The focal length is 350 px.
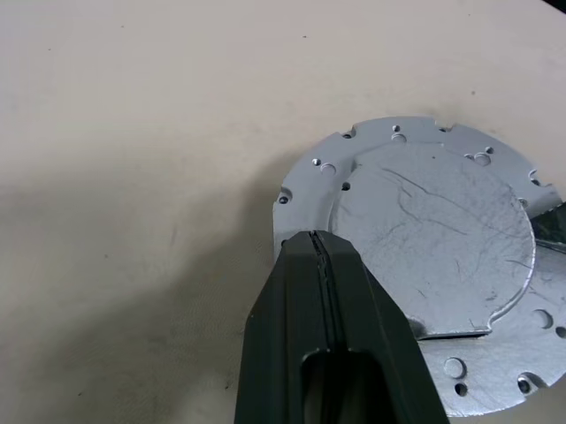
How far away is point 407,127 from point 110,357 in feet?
0.409

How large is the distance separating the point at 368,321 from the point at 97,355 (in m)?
0.086

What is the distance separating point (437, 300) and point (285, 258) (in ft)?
0.151

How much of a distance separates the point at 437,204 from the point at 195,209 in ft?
0.285

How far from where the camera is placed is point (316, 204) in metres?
0.109

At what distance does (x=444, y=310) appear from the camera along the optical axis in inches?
3.56

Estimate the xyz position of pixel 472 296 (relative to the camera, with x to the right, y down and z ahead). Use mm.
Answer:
(51, 22, 92)

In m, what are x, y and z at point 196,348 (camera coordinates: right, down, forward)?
(-0.028, 0.043, 0.111)

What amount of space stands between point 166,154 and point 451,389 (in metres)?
0.129

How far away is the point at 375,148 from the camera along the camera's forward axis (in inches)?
4.64

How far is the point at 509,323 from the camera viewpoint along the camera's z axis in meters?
0.091

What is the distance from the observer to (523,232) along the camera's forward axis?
10.1 cm

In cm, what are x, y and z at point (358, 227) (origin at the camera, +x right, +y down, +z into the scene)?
(2.2, 0.4, 10.2)

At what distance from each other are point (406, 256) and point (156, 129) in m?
0.115

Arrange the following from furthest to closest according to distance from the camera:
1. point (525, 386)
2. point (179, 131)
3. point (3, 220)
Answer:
1. point (179, 131)
2. point (3, 220)
3. point (525, 386)

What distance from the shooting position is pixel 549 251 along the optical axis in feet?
0.334

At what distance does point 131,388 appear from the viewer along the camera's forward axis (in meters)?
0.101

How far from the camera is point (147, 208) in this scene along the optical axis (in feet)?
0.432

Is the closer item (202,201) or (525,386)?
(525,386)

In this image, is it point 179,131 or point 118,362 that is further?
point 179,131

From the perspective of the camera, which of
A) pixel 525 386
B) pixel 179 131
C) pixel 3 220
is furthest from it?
pixel 179 131

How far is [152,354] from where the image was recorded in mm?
107
